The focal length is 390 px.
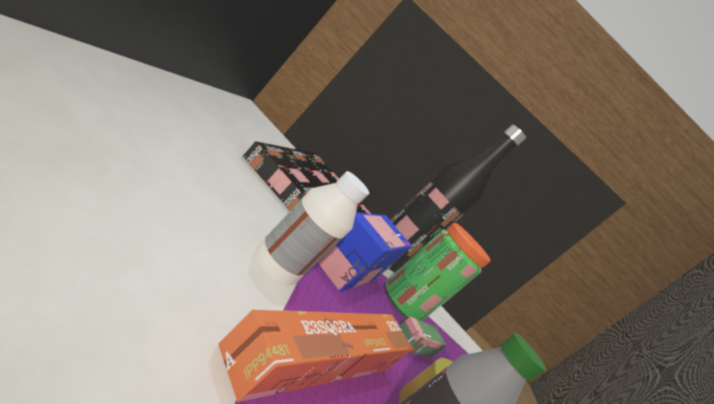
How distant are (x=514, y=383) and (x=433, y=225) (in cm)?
36.1

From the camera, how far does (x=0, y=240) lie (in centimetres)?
20.7

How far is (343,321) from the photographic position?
0.325 m

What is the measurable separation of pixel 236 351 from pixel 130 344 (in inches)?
2.43

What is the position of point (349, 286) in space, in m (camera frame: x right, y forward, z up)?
(-0.010, 0.459, -0.101)

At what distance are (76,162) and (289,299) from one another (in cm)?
20.6

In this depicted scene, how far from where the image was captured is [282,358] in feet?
0.784

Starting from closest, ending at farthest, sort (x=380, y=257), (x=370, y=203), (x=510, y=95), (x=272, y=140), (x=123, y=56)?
(x=380, y=257)
(x=123, y=56)
(x=272, y=140)
(x=510, y=95)
(x=370, y=203)

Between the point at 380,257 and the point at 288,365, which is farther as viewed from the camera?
the point at 380,257

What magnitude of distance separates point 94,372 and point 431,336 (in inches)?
14.76

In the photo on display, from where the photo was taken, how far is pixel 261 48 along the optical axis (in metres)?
0.680

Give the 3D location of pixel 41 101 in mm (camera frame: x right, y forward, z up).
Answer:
(-257, 313, 82)

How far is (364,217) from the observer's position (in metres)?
0.476

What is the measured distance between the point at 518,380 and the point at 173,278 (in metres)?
0.254

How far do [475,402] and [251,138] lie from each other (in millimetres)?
495

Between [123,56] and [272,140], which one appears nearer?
[123,56]

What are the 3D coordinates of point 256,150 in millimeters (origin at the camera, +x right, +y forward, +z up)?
(-138, 527, 71)

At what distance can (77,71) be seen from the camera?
0.384 m

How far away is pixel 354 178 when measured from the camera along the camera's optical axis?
37.5cm

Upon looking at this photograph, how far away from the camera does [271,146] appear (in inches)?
22.05

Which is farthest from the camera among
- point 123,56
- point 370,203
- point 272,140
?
point 370,203

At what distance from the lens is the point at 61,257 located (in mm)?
226

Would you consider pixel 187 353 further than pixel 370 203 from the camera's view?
No
